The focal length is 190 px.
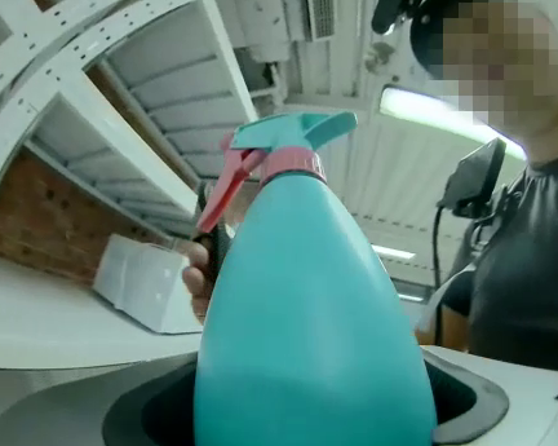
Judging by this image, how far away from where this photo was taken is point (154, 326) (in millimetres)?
509

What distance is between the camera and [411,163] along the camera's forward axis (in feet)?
5.89

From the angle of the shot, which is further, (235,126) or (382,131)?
(382,131)

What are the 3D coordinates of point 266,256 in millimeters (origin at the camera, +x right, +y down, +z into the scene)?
(-5, 13, 79)

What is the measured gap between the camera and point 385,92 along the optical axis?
986 mm

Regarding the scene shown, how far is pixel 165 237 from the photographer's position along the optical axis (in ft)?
4.04

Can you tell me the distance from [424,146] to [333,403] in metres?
2.20

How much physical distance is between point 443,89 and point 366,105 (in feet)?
2.00

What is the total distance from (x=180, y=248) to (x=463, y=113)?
6.498ft

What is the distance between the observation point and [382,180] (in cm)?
218.5

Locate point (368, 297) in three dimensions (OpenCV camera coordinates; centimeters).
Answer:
(3.2, 2.7, 6.3)

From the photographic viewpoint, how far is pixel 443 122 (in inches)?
36.57

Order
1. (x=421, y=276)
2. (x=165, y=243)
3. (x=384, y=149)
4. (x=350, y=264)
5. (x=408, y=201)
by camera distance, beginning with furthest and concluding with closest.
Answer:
(x=421, y=276) → (x=408, y=201) → (x=384, y=149) → (x=165, y=243) → (x=350, y=264)

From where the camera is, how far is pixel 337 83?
4.755 ft

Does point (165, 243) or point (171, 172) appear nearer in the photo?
point (171, 172)

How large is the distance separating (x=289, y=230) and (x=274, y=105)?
1677 mm

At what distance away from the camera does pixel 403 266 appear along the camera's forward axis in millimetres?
3443

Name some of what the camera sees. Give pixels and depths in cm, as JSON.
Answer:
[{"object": "bottle", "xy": [313, 389], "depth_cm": 4.5}]
